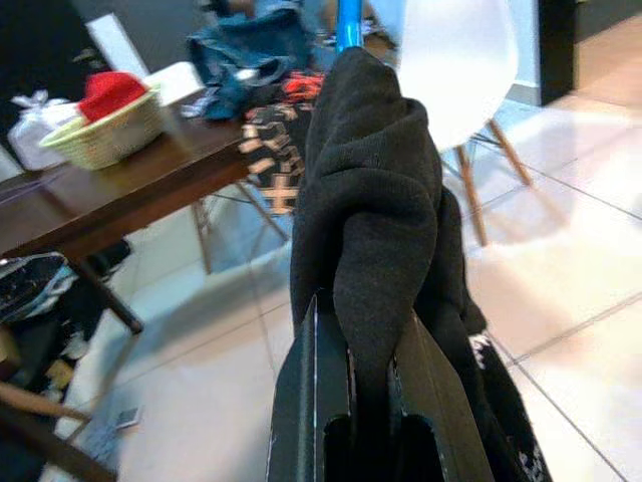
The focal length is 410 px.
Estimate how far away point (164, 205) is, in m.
0.728
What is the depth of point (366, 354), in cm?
7.2
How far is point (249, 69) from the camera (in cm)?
75.6
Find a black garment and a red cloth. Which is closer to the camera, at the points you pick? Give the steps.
Black garment: at (377, 236), depth ~ 8.6 cm
Red cloth: at (110, 90), depth ~ 83.7 cm
Depths: 8.6 < 83.7
Closer: black garment
